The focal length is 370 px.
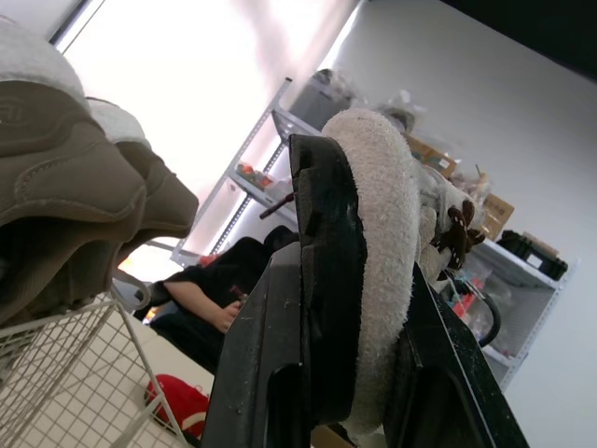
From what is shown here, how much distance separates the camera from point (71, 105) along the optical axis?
164 millimetres

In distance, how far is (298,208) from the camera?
0.077m

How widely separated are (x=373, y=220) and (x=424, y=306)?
0.061 feet

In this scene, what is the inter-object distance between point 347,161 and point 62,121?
0.140 m

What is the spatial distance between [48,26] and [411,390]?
4.099 ft

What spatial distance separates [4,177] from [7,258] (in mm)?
58

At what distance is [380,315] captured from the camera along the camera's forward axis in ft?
0.201

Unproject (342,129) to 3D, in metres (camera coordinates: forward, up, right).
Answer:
(0.082, 0.021, 0.010)

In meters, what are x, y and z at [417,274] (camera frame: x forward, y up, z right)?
(0.075, -0.011, 0.024)

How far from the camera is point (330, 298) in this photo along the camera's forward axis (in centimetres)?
6.3

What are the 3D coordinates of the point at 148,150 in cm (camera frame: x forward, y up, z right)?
(24.8, 4.8, -10.3)

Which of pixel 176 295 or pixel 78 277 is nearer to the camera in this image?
pixel 78 277

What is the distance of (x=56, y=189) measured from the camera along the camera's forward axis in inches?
5.53

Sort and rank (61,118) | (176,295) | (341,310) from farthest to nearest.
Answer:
(176,295), (61,118), (341,310)

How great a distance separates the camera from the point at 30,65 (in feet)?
0.510

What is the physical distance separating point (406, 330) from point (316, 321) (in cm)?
1.5

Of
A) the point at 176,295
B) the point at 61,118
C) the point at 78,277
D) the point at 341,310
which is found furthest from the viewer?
the point at 176,295

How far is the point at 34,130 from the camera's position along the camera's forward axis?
14.4 cm

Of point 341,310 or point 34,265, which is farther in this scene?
point 34,265

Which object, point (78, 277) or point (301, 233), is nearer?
point (301, 233)

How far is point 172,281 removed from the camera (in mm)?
1268

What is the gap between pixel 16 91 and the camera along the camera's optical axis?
0.145 metres

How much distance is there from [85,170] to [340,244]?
0.420 ft
